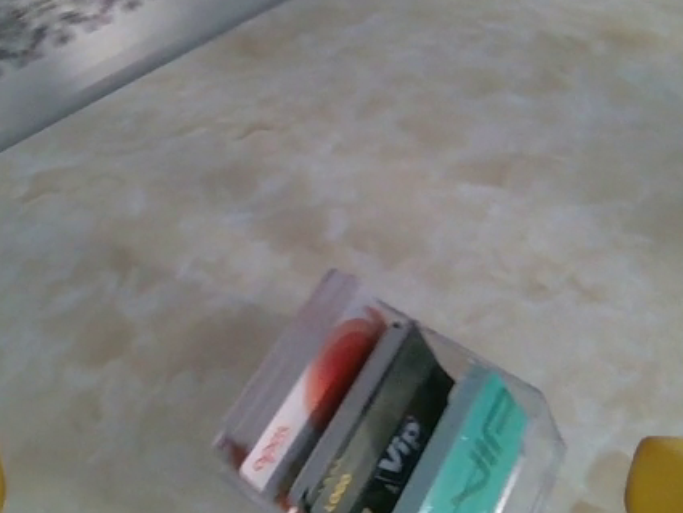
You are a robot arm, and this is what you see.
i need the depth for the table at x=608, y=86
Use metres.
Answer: Roughly 0.438 m
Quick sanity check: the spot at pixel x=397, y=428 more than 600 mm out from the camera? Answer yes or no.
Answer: No
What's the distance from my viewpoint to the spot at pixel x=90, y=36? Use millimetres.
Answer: Roughly 478 mm
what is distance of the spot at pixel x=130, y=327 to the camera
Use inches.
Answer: Roughly 14.5 in
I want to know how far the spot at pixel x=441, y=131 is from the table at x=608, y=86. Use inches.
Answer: Roughly 4.7 in
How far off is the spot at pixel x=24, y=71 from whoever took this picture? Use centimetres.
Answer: Roughly 46.4 cm
